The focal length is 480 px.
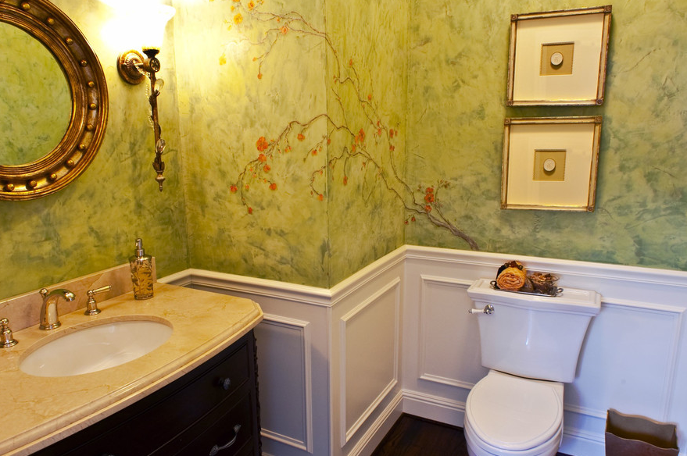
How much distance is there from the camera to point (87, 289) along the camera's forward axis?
1.56m

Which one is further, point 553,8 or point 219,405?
point 553,8

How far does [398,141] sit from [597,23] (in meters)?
0.90

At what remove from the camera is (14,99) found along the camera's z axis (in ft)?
4.40

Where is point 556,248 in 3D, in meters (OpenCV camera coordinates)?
(0.92, 0.09, 2.08)

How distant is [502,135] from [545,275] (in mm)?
630

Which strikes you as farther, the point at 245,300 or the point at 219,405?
the point at 245,300

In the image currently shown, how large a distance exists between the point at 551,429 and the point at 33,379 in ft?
5.11

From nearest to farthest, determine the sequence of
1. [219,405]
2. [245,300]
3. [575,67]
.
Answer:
[219,405], [245,300], [575,67]

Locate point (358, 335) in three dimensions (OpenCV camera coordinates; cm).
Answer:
(6, 45, 198)

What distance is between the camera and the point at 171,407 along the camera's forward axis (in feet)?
3.90

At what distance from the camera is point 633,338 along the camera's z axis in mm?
1989

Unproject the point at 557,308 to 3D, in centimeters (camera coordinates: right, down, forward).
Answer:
(85, 32, 189)

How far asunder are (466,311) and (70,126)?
1.79 metres

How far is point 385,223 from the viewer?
2.16 metres

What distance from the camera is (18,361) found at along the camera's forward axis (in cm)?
120

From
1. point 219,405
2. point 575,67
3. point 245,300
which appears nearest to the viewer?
point 219,405

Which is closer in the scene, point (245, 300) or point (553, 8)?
point (245, 300)

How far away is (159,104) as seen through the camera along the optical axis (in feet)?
5.89

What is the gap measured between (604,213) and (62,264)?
2.04 metres

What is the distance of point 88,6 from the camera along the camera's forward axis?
1.51 m

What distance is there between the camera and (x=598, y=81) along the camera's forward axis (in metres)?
1.89

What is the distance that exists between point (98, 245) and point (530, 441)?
1582mm
